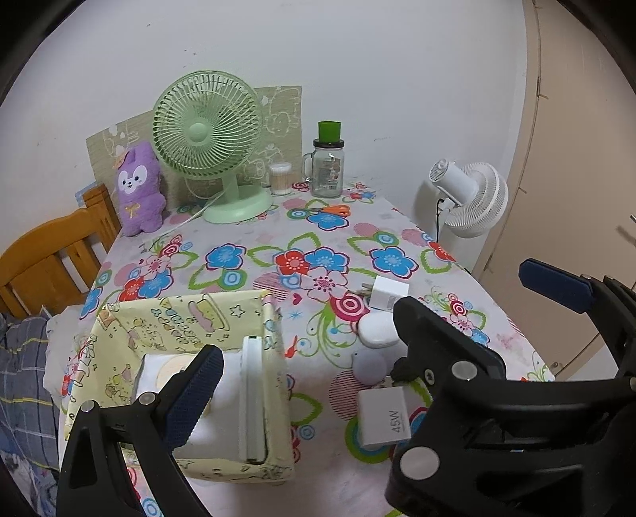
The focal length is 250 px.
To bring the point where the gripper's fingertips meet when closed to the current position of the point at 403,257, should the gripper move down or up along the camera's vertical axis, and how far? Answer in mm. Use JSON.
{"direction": "up", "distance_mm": 70}

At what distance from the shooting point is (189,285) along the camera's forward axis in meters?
0.350

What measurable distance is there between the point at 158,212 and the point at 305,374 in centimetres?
50.2

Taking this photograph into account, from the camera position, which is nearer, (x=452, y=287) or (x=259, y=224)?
(x=452, y=287)

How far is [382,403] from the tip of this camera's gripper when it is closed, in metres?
0.124

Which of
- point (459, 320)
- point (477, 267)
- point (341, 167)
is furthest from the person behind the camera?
point (477, 267)

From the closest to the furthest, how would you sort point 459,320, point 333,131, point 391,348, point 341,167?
point 391,348
point 459,320
point 333,131
point 341,167

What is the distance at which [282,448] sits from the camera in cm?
11.8

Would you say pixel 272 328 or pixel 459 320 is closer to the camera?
pixel 272 328

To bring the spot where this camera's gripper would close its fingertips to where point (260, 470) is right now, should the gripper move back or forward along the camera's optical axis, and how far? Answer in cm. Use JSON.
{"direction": "back", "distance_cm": 2.7}

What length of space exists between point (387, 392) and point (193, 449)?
20.3 centimetres

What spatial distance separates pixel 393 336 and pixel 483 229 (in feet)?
2.022

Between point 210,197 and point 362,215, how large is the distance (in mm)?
374

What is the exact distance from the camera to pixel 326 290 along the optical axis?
0.347 meters

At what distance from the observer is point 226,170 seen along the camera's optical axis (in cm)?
41.0

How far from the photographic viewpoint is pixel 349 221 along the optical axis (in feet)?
1.609

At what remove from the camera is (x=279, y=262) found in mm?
393

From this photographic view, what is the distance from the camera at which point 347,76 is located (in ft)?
1.613

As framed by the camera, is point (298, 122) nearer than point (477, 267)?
Yes

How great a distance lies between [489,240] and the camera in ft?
3.691

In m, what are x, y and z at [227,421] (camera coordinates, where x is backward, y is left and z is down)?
(-0.200, 0.093, 0.143)

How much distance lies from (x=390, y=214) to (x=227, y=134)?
1.233ft

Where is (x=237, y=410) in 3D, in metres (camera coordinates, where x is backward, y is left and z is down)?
(-0.210, 0.084, 0.133)

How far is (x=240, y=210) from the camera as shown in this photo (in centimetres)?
49.4

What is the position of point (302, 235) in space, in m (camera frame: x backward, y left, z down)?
(-0.452, 0.033, -0.080)

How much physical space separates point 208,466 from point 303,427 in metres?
0.123

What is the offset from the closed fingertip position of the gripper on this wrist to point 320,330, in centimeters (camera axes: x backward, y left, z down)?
(-16.7, 0.0, 2.9)
